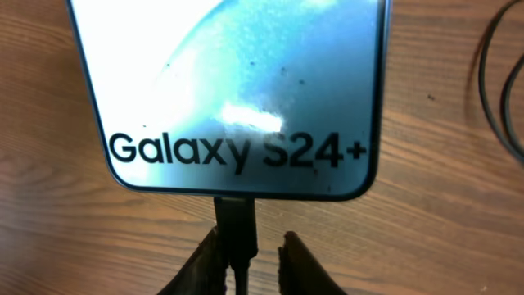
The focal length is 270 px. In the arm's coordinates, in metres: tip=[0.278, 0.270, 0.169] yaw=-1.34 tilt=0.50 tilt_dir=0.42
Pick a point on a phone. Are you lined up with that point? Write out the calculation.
Phone: pixel (235, 83)
Spot straight below the gripper: (259, 243)
Offset right in the picture ~ -0.002 m
Offset up in the picture ~ 0.048 m
Picture right, in the arm's axes = (cos(yaw), sin(yaw)) = (cos(-1.34), sin(-1.34)) = (0.229, -0.973)
Picture up, in the arm's axes = (-sin(yaw), cos(yaw)) = (0.973, 0.229)
Move = offset right * picture right + offset up * picture up = -0.002 * (0.229, -0.973) + 0.048 * (0.973, 0.229) = (0.046, 0.013) m
New position = tip + move = (0.278, 0.270) + (0.046, 0.013) = (0.324, 0.283) m
Length of the move = sqrt(0.046**2 + 0.013**2) = 0.048 m
Lined up (within 0.02 m)? 0.048 >= 0.02, so no
